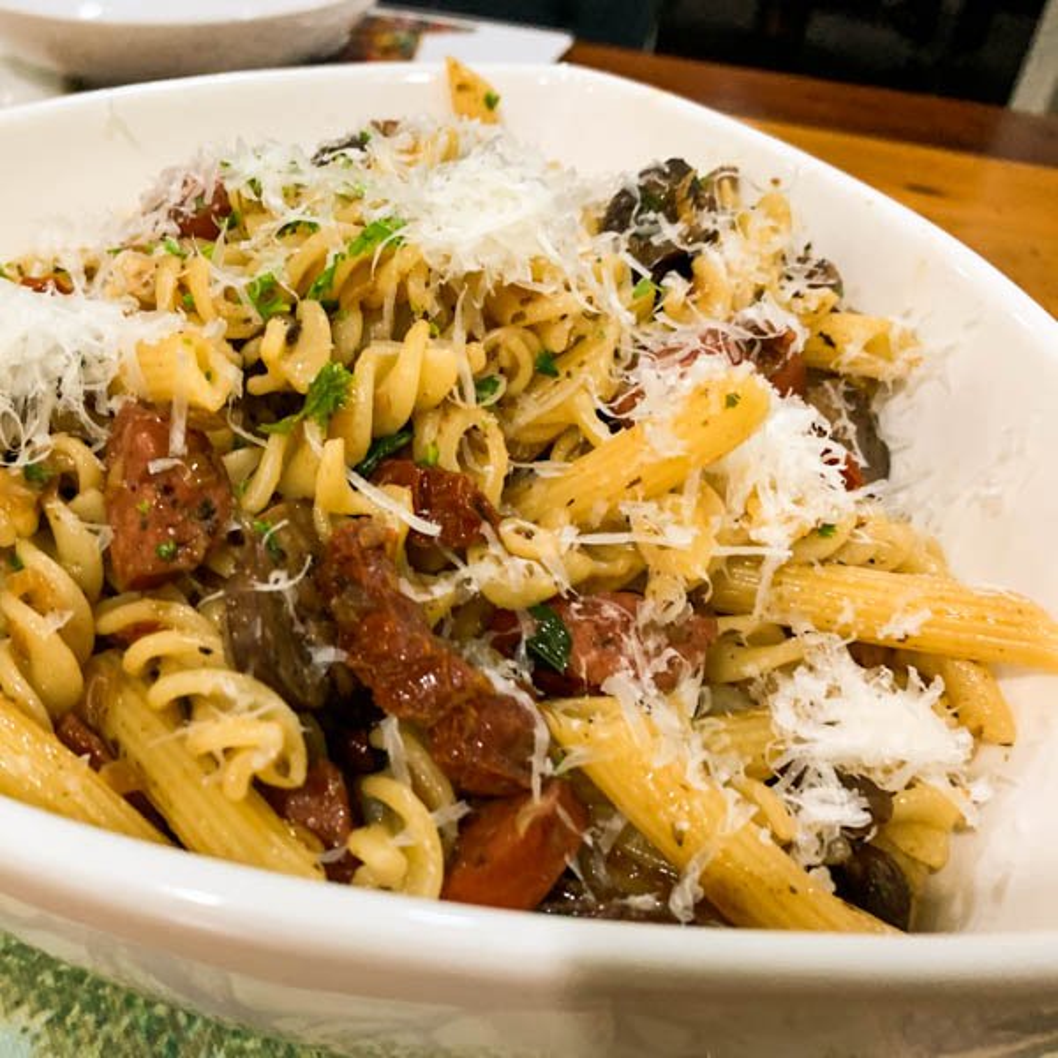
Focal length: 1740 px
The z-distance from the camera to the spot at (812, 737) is 21.4 centimeters.
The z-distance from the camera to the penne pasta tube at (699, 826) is 20.0 centimeters.
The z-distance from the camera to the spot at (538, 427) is 23.9 centimeters.
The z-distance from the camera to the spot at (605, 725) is 20.5 centimeters.
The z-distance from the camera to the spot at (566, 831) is 19.8 centimeters.
